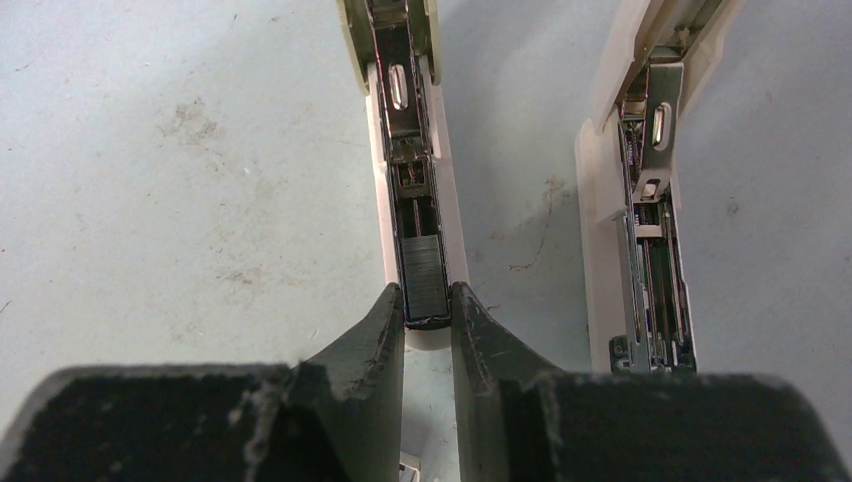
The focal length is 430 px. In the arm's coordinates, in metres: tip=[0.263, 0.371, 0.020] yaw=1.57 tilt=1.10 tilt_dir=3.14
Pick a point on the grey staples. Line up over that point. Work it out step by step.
Grey staples: pixel (424, 266)
Going straight down, the gripper lands at: (427, 293)
Error right in the image ~ -0.001 m
Error up in the image ~ 0.007 m
Image right, in the arm's axes = (cos(yaw), sin(yaw)) = (cos(1.57), sin(1.57)) = (0.001, 1.000)
Image up, in the arm's axes = (-sin(yaw), cos(yaw)) = (-1.000, 0.001)
Move = error right * image right + error up * image up = -0.001 * (0.001, 1.000) + 0.007 * (-1.000, 0.001) = (-0.007, -0.001) m
Goal = tip + move = (0.263, 0.371) + (-0.007, -0.001) = (0.256, 0.370) m
Length of the move = sqrt((-0.007)**2 + (-0.001)**2) = 0.007 m
Already lined up (within 0.02 m)? 0.007 < 0.02, so yes
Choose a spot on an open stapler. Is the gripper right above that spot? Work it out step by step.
Open stapler: pixel (404, 110)
Going straight down, the gripper lands at: (427, 293)
Error right in the image ~ -0.006 m
Error up in the image ~ 0.053 m
Image right, in the arm's axes = (cos(yaw), sin(yaw)) = (cos(1.57), sin(1.57)) = (0.001, 1.000)
Image up, in the arm's axes = (-sin(yaw), cos(yaw)) = (-1.000, 0.001)
Move = error right * image right + error up * image up = -0.006 * (0.001, 1.000) + 0.053 * (-1.000, 0.001) = (-0.053, -0.006) m
Goal = tip + move = (0.263, 0.371) + (-0.053, -0.006) = (0.210, 0.365) m
Length of the move = sqrt((-0.053)**2 + (-0.006)**2) = 0.053 m
Lined up (within 0.02 m)? 0.053 >= 0.02, so no
